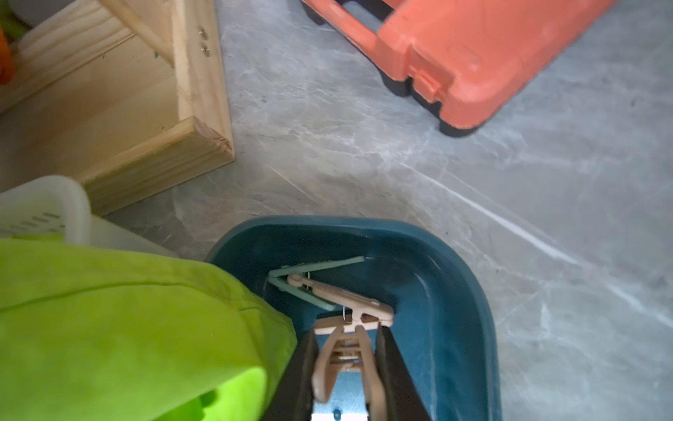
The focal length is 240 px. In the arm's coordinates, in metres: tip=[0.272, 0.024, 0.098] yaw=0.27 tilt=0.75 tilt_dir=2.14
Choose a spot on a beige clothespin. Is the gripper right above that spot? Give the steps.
Beige clothespin: at (344, 364)
Spot straight below the gripper: (347, 346)
Error right in the picture ~ 0.000 m
Error up in the picture ~ -0.004 m
Picture right, in the arm's axes = (cos(yaw), sin(yaw)) = (cos(0.27), sin(0.27)) = (0.964, 0.267)
Picture up, in the arm's axes = (-sin(yaw), cos(yaw)) = (-0.267, 0.964)
Move = error right * picture right + error up * picture up = 0.000 * (0.964, 0.267) + (-0.004) * (-0.267, 0.964) = (0.001, -0.004) m
New position = tip + move = (0.272, 0.024) + (0.001, -0.004) = (0.273, 0.020) m
Distance to move = sqrt(0.001**2 + (-0.004)**2) = 0.004 m
Lined up (within 0.02 m)? 0.004 < 0.02, so yes
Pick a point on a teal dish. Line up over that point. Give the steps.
Teal dish: at (455, 291)
Spot straight below the gripper: (347, 346)
Error right in the picture ~ 0.050 m
Error up in the picture ~ 0.017 m
Picture right, in the arm's axes = (cos(yaw), sin(yaw)) = (cos(0.27), sin(0.27)) = (0.964, 0.267)
Picture up, in the arm's axes = (-sin(yaw), cos(yaw)) = (-0.267, 0.964)
Move = error right * picture right + error up * picture up = 0.050 * (0.964, 0.267) + 0.017 * (-0.267, 0.964) = (0.044, 0.030) m
New position = tip + move = (0.272, 0.024) + (0.044, 0.030) = (0.316, 0.054) m
Distance to move = sqrt(0.044**2 + 0.030**2) = 0.053 m
Already lined up (within 0.02 m)? 0.053 >= 0.02, so no
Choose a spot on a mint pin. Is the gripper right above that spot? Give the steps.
Mint pin: at (302, 269)
Spot straight below the gripper: (347, 346)
Error right in the picture ~ -0.052 m
Error up in the picture ~ 0.029 m
Picture right, in the arm's axes = (cos(yaw), sin(yaw)) = (cos(0.27), sin(0.27)) = (0.964, 0.267)
Picture up, in the arm's axes = (-sin(yaw), cos(yaw)) = (-0.267, 0.964)
Move = error right * picture right + error up * picture up = -0.052 * (0.964, 0.267) + 0.029 * (-0.267, 0.964) = (-0.058, 0.014) m
New position = tip + move = (0.272, 0.024) + (-0.058, 0.014) = (0.214, 0.038) m
Distance to move = sqrt((-0.058)**2 + 0.014**2) = 0.060 m
Lined up (within 0.02 m)? 0.060 >= 0.02, so no
